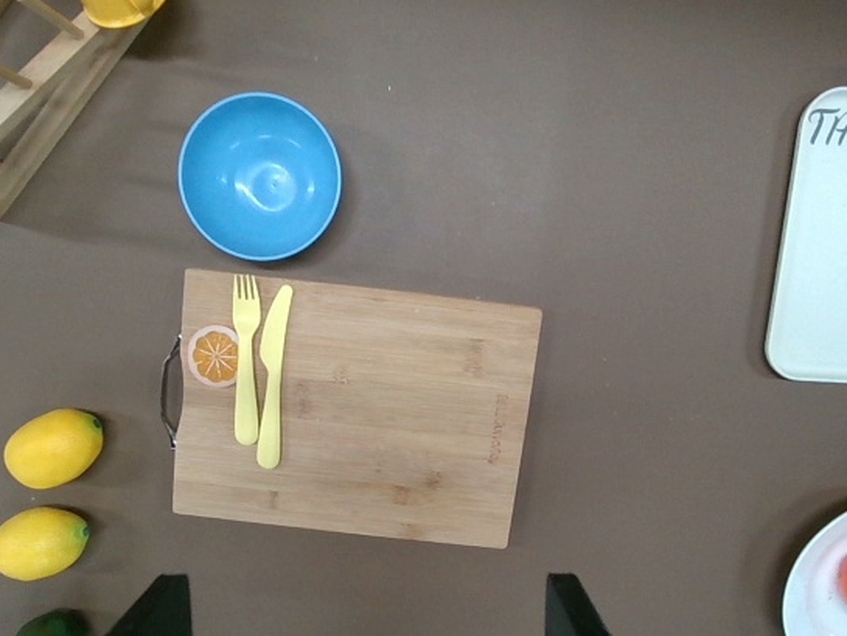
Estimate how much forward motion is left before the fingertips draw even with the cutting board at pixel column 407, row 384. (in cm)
40.1cm.
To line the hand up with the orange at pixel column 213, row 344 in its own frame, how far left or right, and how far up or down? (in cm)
Left 16.8cm, then up 4.2cm.
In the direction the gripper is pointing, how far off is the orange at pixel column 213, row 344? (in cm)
39.4cm.
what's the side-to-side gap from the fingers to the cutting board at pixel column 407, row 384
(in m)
Right 0.010m.
